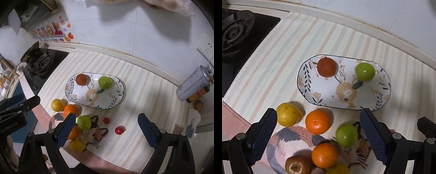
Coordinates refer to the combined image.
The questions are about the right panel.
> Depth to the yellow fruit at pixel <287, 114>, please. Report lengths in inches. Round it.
11 in
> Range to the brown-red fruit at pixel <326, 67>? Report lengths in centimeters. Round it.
34 cm
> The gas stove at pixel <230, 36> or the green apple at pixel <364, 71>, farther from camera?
The gas stove
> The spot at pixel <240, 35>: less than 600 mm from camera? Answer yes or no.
Yes
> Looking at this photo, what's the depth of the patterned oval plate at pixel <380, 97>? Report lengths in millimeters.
366 mm
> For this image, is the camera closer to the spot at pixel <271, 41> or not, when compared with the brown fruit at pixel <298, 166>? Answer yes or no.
No
